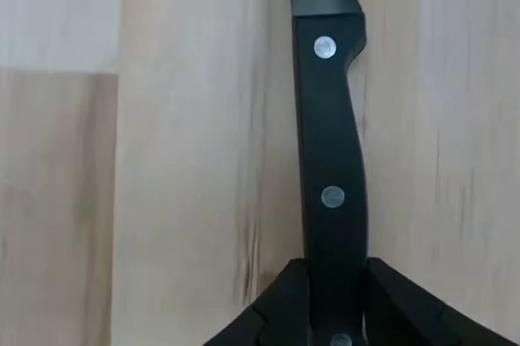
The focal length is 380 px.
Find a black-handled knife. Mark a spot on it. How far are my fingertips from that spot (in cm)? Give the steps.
Where the fingertips would meet: at (340, 272), depth ≈ 10.9 cm
Black-handled knife: at (328, 19), depth ≈ 9.7 cm
Forward = object depth - fingertip depth = 9.7 - 10.9 = -1.2 cm
Right of the fingertips ≈ -0.4 cm
Down from the fingertips ≈ -6.8 cm
Distance = √(forward² + right² + down²) = √((-1.2)² + (-0.4)² + (-6.8)²) = 6.9 cm
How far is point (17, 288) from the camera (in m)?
0.105
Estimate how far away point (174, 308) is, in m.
0.106
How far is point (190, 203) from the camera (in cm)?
10.5
